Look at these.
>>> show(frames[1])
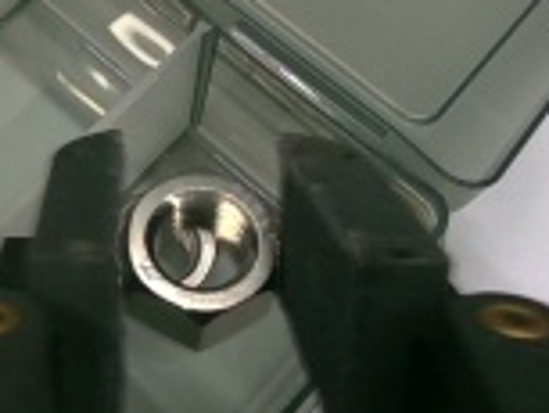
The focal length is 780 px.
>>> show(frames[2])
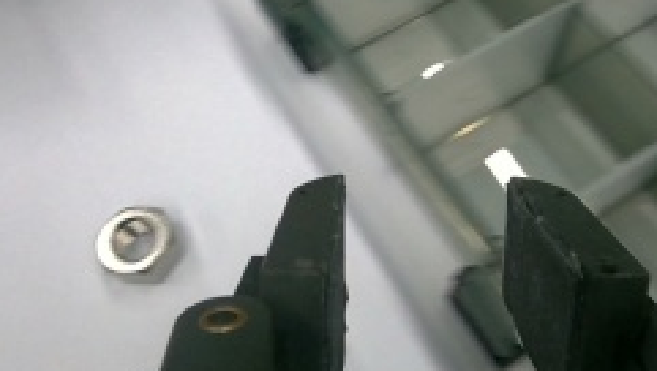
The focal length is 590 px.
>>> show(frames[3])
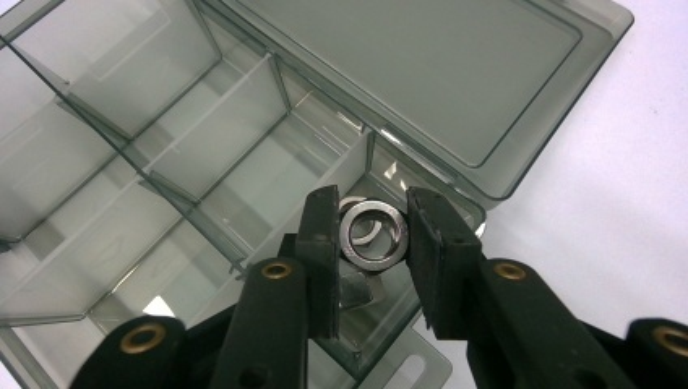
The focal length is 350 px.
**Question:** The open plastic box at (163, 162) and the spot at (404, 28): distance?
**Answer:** 13.5 cm

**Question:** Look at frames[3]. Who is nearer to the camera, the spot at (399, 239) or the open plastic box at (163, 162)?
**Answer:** The spot at (399, 239)

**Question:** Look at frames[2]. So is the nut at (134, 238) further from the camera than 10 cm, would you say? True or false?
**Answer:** True

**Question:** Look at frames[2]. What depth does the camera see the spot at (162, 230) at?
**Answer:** 18.6 cm

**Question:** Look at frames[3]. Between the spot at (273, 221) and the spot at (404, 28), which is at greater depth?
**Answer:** The spot at (404, 28)

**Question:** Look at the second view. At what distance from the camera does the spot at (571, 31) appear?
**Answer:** 17.6 cm

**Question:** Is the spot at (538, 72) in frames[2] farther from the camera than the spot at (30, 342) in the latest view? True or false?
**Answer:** True

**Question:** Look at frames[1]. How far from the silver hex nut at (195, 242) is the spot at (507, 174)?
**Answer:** 8.3 cm

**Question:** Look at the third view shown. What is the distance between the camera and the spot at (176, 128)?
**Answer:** 17.0 cm

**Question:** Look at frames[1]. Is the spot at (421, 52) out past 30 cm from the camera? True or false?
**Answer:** False

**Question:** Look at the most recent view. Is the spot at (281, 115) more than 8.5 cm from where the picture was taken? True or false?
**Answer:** True

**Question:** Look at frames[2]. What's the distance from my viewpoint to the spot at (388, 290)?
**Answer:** 18.0 cm

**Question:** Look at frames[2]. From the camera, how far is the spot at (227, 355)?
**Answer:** 6.6 cm

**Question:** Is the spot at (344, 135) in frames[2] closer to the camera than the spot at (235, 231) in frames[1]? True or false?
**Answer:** False

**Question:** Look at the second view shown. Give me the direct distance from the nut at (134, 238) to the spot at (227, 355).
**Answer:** 13.4 cm

